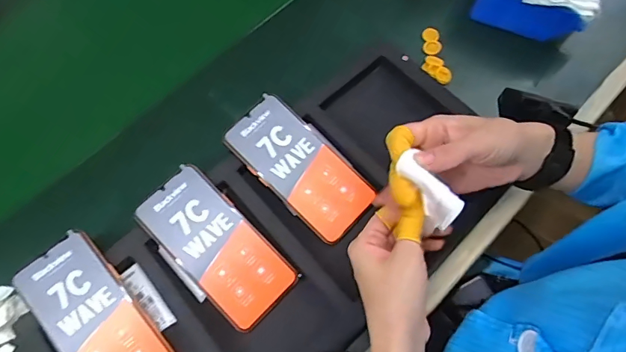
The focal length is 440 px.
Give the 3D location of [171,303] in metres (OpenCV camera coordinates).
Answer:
(-0.135, 0.122, 0.423)

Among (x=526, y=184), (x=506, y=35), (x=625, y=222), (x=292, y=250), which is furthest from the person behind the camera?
(x=506, y=35)

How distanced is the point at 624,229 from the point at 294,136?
29.6 cm

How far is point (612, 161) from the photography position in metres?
0.38

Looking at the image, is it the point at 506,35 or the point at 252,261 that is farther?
the point at 506,35

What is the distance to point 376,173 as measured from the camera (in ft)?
1.47

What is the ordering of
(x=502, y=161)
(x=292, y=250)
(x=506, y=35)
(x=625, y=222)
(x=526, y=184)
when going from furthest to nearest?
(x=506, y=35), (x=292, y=250), (x=526, y=184), (x=502, y=161), (x=625, y=222)

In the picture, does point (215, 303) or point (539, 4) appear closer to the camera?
point (215, 303)

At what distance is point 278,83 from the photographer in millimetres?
524

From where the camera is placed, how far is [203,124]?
1.689ft

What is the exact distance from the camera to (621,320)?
0.24 m

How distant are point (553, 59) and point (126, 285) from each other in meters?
0.55

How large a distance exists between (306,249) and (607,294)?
9.89 inches

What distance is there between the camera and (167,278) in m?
0.43

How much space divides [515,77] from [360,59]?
21.1cm

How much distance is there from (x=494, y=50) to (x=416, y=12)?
0.11 meters

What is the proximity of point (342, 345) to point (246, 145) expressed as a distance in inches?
8.50

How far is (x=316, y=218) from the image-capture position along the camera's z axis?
0.44m

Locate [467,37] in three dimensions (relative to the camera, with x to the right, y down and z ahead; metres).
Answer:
(0.197, -0.177, 0.551)

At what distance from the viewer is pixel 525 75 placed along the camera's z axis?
21.83 inches

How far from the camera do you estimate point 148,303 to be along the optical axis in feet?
1.43

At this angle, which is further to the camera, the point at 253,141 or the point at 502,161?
the point at 253,141

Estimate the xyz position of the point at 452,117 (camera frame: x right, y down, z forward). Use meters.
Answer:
(0.115, -0.048, 0.358)
